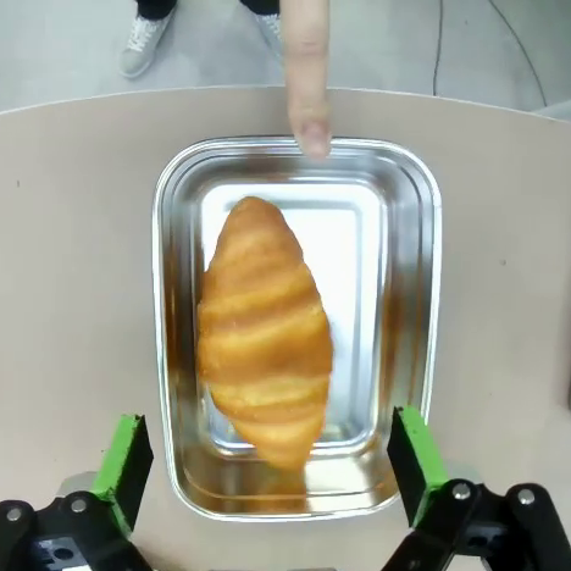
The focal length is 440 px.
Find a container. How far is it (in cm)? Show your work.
Pixel: (411, 305)
Edge pixels: (155, 329), (436, 329)
Size in pixels = 436 − 155 = 281 px
Physical size ≈ 13.0 cm
Depth = focal length × physical size / size in pixels = 440 × 13.0 / 281 = 20.4 cm
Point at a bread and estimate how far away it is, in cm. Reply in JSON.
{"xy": [265, 334], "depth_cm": 19.8}
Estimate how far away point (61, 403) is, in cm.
26.1
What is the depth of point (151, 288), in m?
0.246
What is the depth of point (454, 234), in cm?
24.0
